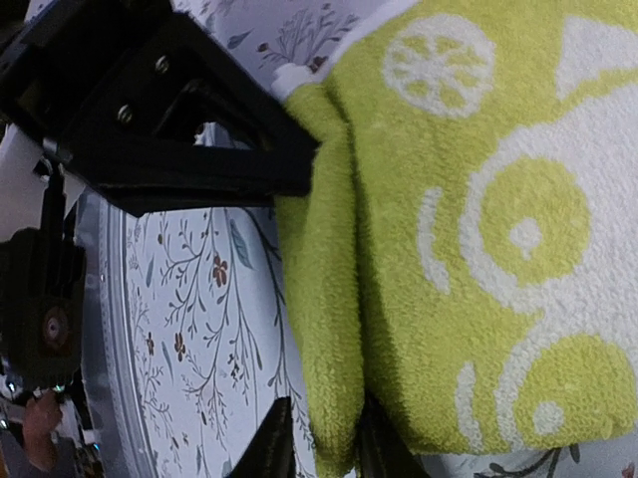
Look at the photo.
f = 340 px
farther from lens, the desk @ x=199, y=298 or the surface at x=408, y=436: The desk @ x=199, y=298
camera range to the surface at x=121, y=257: 0.306 meters
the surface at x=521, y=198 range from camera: 0.063 meters
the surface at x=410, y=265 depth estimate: 0.079 meters
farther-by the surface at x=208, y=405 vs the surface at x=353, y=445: 0.091 meters
